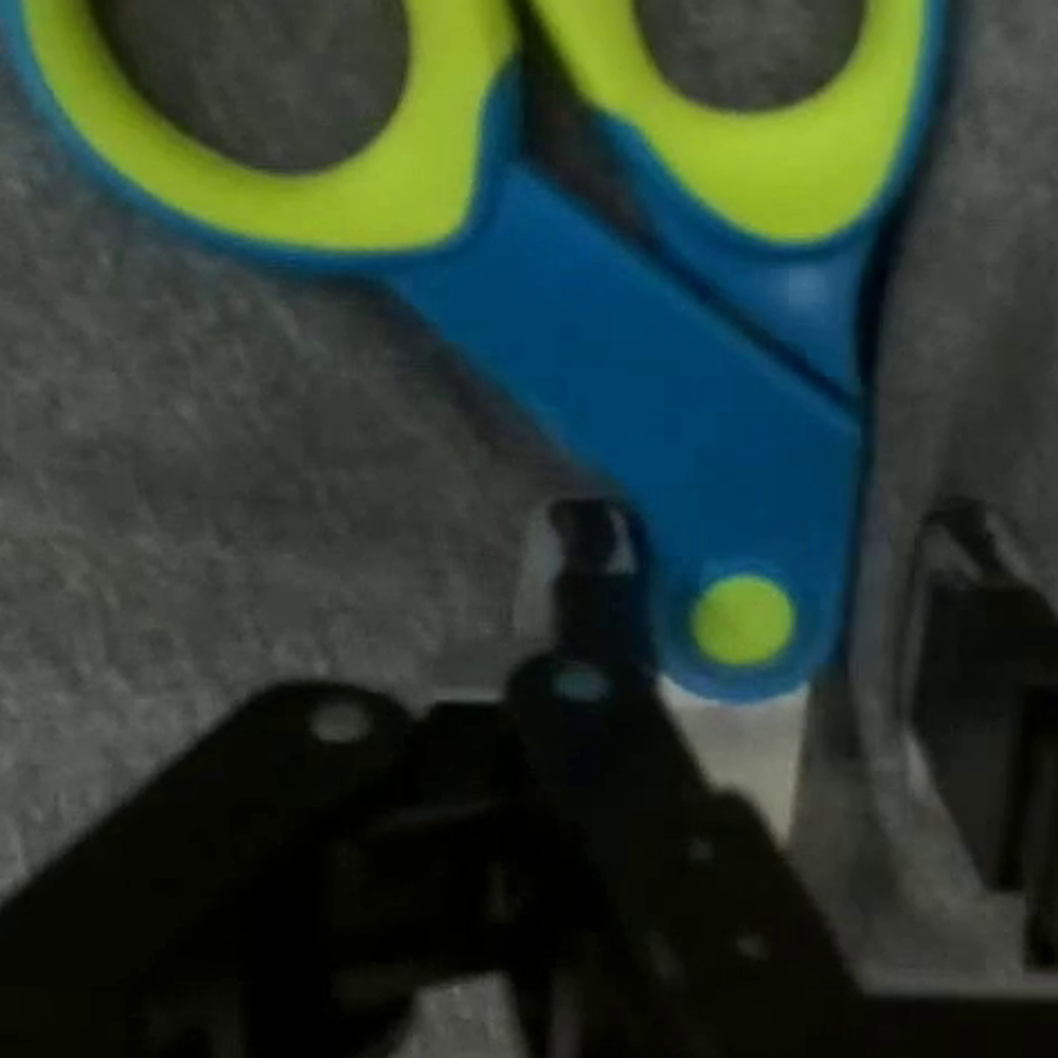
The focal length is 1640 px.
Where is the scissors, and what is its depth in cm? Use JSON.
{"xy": [678, 359], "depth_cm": 15.6}
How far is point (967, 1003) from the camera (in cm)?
9.4
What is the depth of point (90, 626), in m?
0.177
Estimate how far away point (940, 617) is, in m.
0.157
